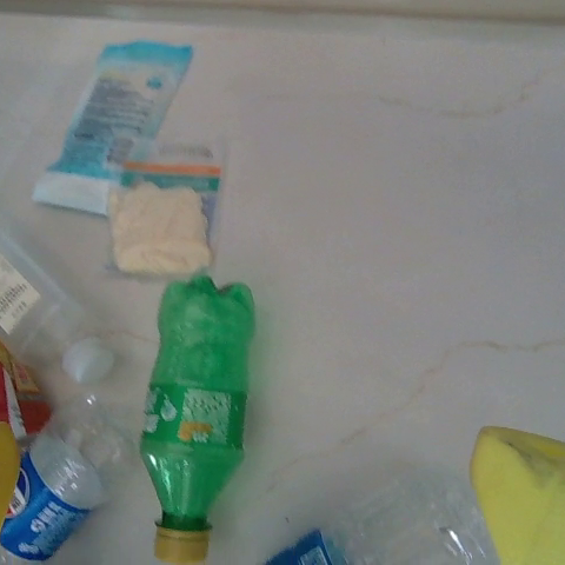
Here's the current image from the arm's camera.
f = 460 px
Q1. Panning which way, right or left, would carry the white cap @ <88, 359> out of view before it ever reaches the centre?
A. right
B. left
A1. A. right

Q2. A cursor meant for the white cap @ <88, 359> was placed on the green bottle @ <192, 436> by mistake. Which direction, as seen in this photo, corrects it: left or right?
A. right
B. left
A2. B. left

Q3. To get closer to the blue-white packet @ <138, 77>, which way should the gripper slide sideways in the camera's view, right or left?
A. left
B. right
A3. A. left

